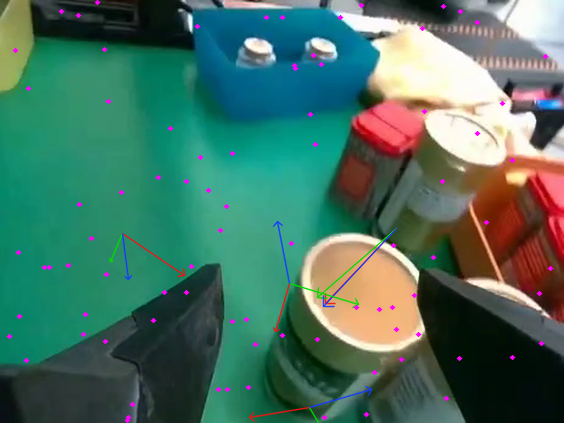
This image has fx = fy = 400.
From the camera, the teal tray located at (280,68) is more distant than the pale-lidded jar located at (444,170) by 12.0cm.
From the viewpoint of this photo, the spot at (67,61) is 42.7cm away.
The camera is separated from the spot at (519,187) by 33.5cm.
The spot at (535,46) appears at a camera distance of 320.0cm.
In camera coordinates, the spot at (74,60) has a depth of 43.2cm.
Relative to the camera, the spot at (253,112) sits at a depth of 41.5cm.
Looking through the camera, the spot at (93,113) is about 38.0cm away.
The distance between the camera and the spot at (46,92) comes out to 38.7cm.
